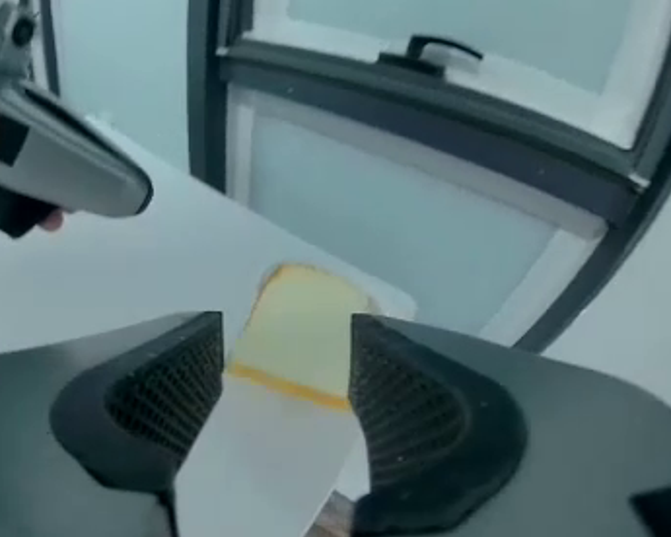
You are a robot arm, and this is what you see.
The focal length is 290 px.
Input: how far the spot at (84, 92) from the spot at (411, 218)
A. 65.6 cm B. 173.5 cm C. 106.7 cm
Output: B
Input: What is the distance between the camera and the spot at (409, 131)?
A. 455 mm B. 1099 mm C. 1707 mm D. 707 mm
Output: A
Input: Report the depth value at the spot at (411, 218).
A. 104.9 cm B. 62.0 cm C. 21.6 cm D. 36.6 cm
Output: B
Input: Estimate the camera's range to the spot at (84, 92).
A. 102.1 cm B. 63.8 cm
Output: A
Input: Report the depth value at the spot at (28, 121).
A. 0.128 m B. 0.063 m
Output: B
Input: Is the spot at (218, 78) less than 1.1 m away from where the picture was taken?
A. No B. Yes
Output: B
